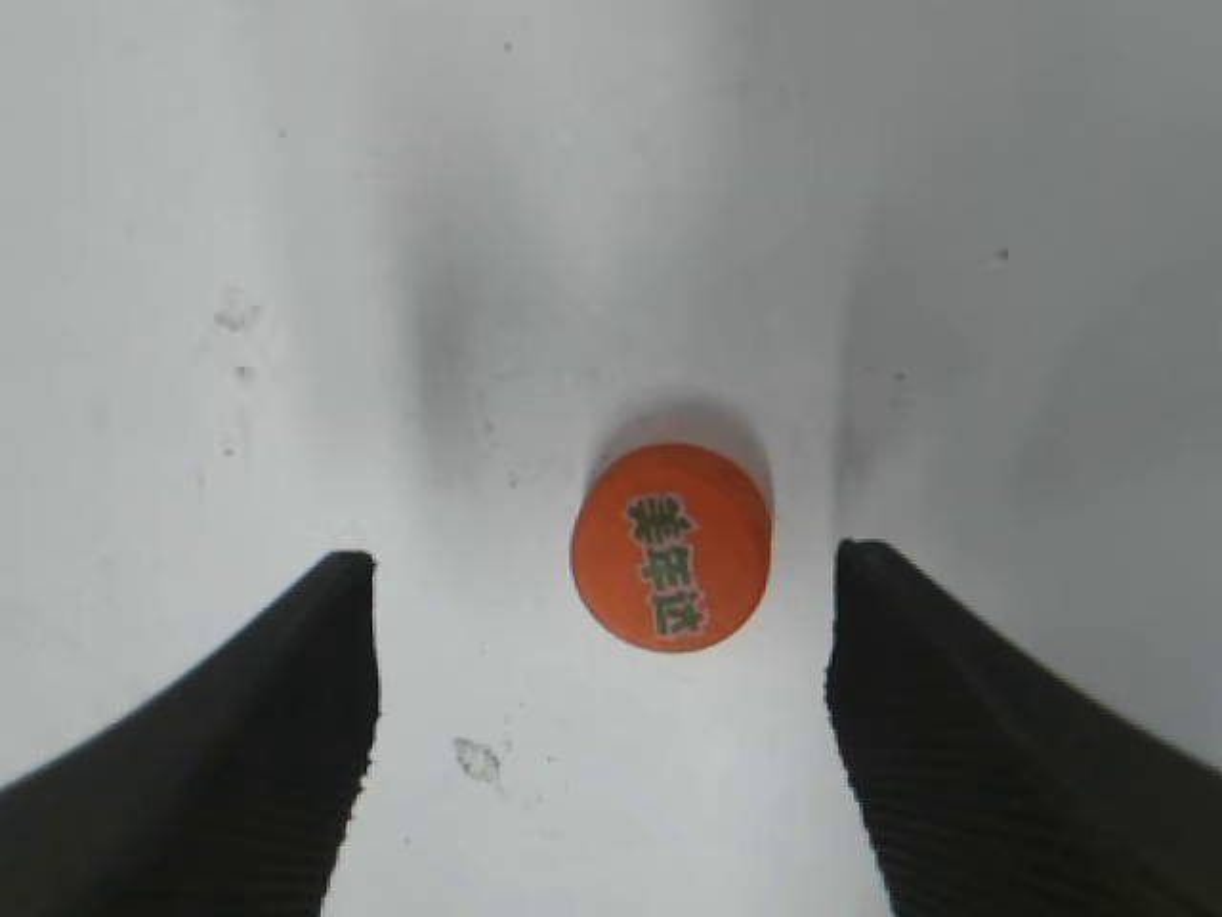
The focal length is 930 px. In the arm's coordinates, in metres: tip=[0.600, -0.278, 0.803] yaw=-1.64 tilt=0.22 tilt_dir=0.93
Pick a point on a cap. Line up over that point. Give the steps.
Cap: pixel (671, 547)
Going straight down, the gripper lands at: (615, 593)
Error right in the image ≈ 0.007 m
Error up in the image ≈ 0.009 m
Image right, in the arm's axes = (cos(yaw), sin(yaw)) = (cos(-1.64), sin(-1.64)) = (-0.069, -0.998)
Image up, in the arm's axes = (-sin(yaw), cos(yaw)) = (0.998, -0.069)
Move = error right × image right + error up × image up = 0.007 × (-0.069, -0.998) + 0.009 × (0.998, -0.069) = (0.008, -0.008) m
New position = tip + move = (0.600, -0.278) + (0.008, -0.008) = (0.608, -0.286) m
Length of the move = √(0.008² + (-0.008)²) = 0.011 m
Lined up to begin with (within 0.02 m)? 0.011 < 0.02, so yes
